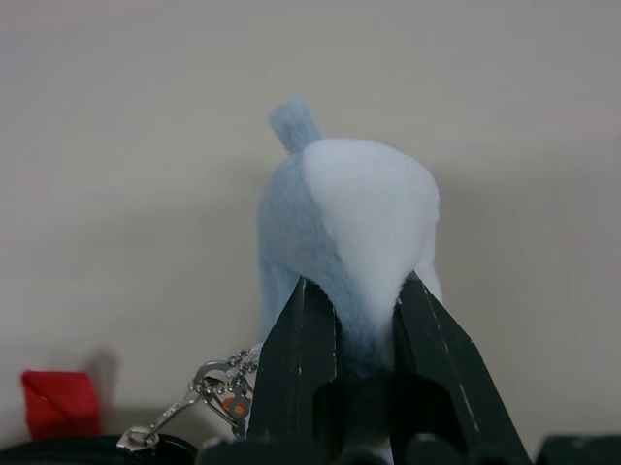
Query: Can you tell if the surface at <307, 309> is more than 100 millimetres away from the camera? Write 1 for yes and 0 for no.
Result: 0
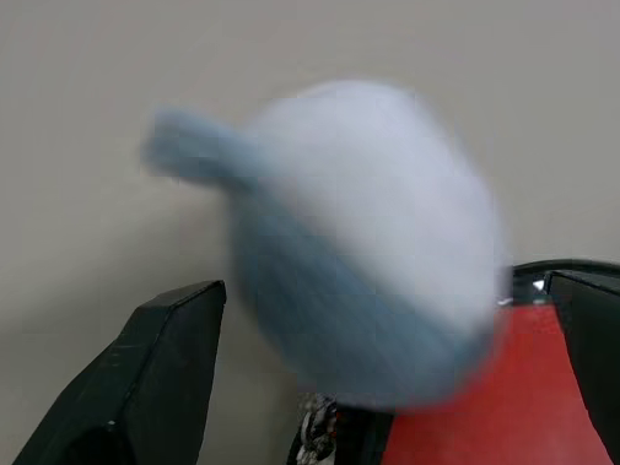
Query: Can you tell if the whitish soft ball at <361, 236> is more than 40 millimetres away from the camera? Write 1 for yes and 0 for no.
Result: 1
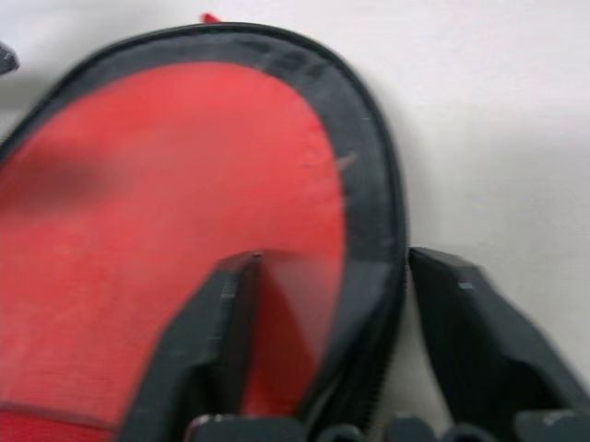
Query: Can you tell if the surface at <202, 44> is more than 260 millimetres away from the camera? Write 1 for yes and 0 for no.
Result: 0
